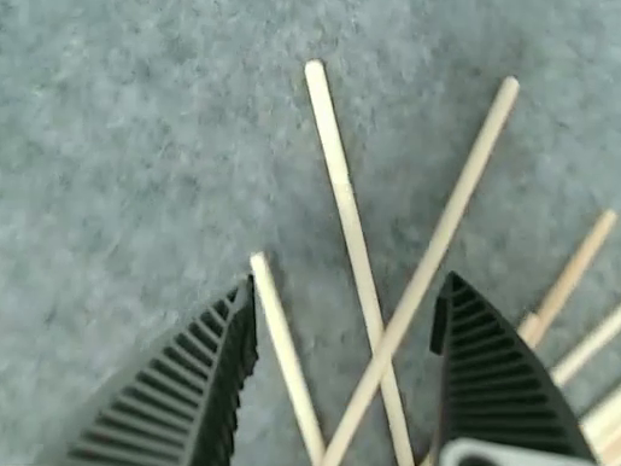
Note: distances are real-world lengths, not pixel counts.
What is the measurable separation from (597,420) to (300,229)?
14.5 cm

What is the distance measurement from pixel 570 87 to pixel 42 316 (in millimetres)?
198

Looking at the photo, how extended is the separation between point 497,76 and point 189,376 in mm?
153

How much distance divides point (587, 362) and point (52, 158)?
208 millimetres

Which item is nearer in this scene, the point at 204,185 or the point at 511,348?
the point at 511,348

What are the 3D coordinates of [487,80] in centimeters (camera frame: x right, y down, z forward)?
(6.2, -5.4, 19.3)

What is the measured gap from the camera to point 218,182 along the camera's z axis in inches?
6.91

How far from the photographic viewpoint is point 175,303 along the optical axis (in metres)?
0.18

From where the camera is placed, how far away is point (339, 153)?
179mm

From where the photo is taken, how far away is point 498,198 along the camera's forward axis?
19.9cm

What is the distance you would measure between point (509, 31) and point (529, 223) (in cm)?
6.9

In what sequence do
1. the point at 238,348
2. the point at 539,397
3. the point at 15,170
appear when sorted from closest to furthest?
the point at 539,397, the point at 238,348, the point at 15,170

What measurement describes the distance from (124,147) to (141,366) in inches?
3.52

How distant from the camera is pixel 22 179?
0.536ft

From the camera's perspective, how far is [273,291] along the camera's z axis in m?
0.18

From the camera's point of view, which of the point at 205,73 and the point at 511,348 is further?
the point at 205,73

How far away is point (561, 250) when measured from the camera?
20.9cm

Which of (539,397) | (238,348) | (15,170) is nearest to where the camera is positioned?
(539,397)

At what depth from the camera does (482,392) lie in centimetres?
9.2

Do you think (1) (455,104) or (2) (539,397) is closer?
(2) (539,397)

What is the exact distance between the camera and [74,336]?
0.566ft

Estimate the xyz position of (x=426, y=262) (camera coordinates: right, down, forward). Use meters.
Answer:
(0.041, 0.011, 0.194)

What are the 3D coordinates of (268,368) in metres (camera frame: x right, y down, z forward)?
(-0.014, 0.046, 0.186)
